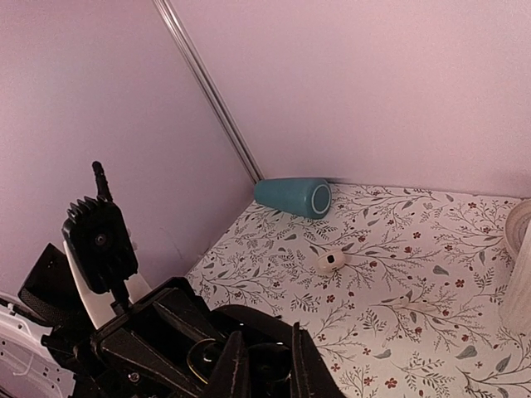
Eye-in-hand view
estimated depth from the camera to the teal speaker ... 634 millimeters
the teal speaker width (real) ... 84 millimeters
